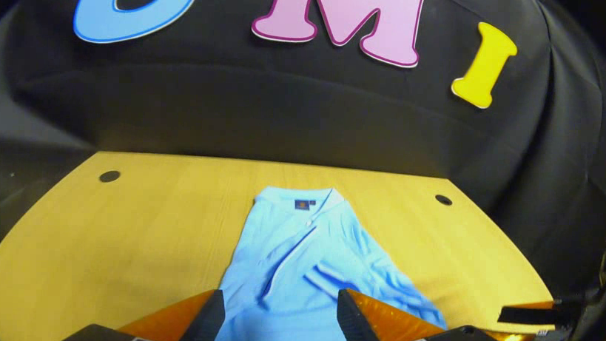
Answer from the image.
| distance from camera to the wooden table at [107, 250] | 0.220 meters |
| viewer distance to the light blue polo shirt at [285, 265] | 0.274 meters |
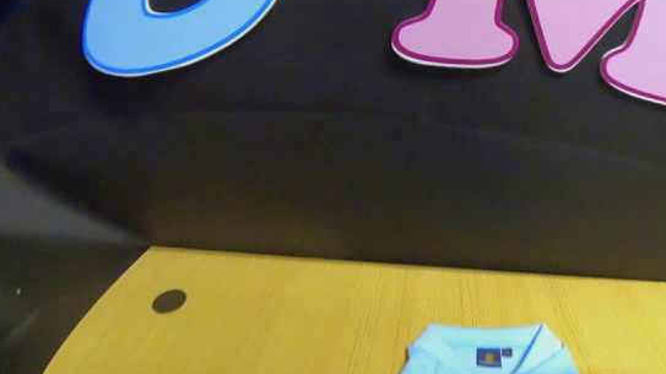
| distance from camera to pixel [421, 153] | 0.420 meters |
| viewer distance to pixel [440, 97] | 0.377 meters |
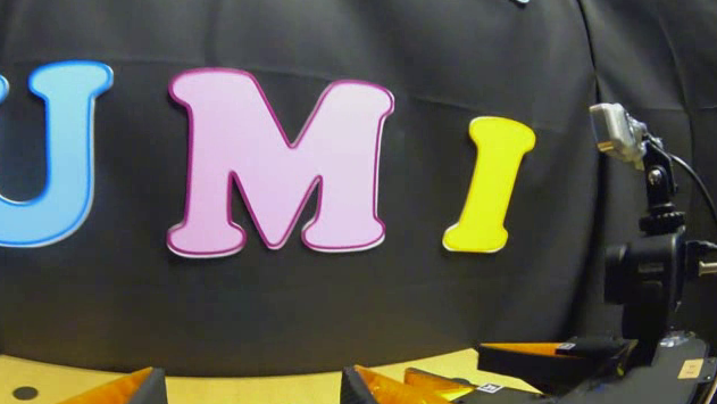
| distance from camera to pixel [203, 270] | 0.489 meters |
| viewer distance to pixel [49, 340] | 0.415 meters |
